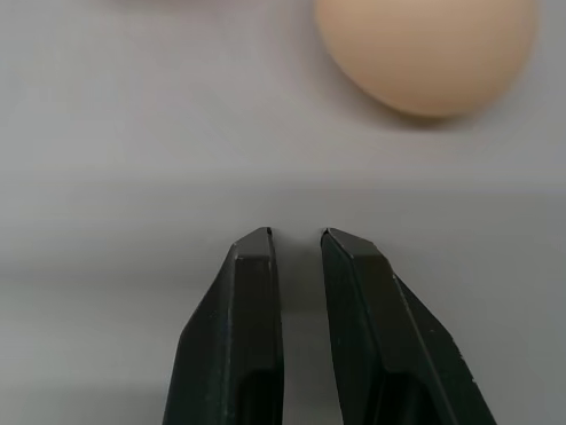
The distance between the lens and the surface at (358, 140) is 103 mm.
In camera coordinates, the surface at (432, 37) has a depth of 81 mm.
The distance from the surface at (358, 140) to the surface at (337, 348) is 47 mm.
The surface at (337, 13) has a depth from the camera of 86 mm.
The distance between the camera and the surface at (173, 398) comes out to 60 mm.
